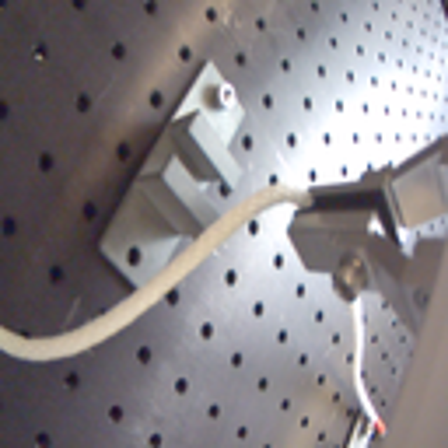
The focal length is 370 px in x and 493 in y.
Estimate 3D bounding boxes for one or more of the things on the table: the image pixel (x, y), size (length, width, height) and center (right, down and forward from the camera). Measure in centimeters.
gray metal bracket: [166, 204]; [8.6, 3.0, 2.8]; [-1.5, -1.7, 15.7] cm

